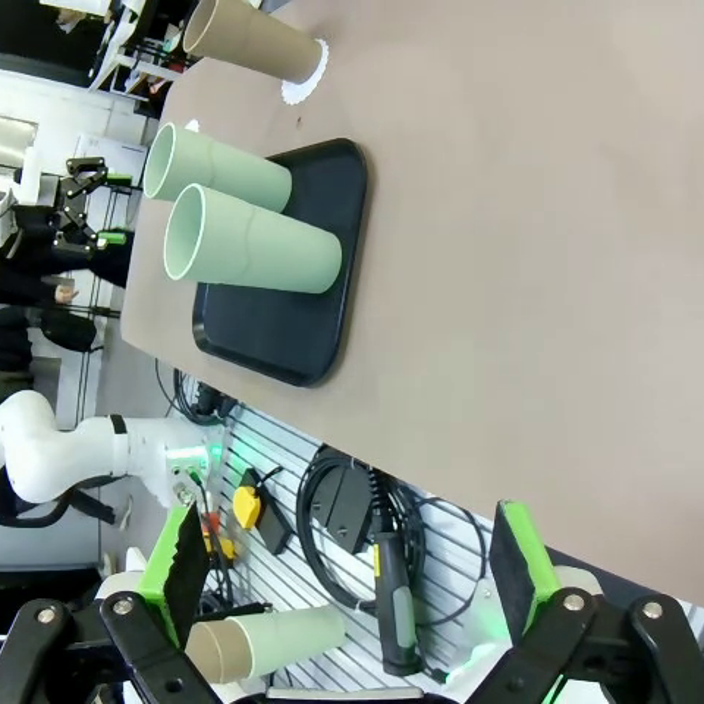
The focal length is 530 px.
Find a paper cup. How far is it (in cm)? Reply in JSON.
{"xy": [223, 241], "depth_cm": 43.4}
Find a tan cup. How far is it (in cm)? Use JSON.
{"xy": [226, 30], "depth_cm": 50.3}
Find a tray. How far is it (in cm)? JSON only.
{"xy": [282, 336], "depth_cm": 60.1}
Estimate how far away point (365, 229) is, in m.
0.506
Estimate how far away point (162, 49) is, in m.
2.681
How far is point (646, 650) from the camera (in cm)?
7.8
